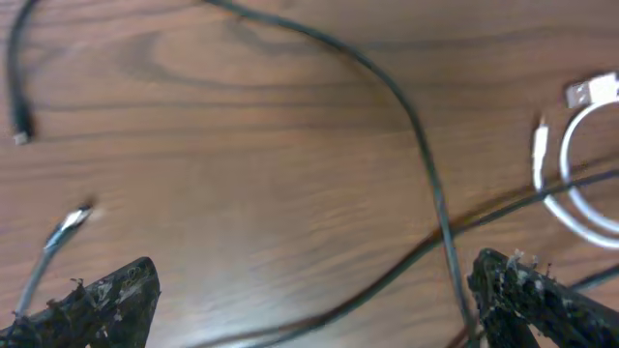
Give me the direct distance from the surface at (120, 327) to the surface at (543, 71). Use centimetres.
Measured point to point, the surface at (120, 327) and the surface at (543, 71) are 26.0cm apart.
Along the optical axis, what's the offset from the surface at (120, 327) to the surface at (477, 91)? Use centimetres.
With the surface at (120, 327) set to zero depth, the surface at (477, 91) sits at 12.5cm.
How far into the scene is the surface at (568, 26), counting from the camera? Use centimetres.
The distance from the camera to the surface at (568, 26) is 20.4cm.
